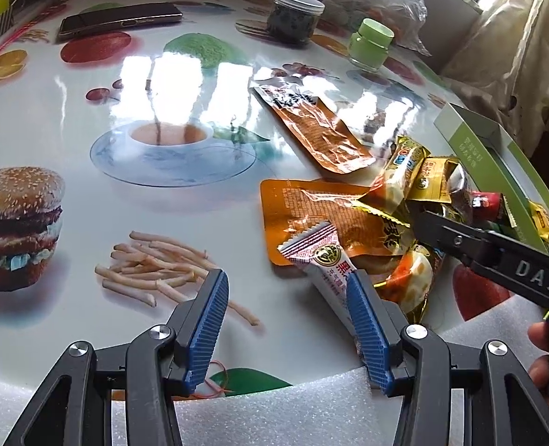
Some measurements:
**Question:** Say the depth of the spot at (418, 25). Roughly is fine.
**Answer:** 41 centimetres

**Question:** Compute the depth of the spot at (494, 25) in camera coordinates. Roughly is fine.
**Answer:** 49 centimetres

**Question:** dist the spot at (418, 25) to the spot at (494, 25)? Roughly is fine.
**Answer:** 40 centimetres

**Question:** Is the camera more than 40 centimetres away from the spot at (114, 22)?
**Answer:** no

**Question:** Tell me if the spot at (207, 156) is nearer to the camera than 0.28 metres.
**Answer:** yes

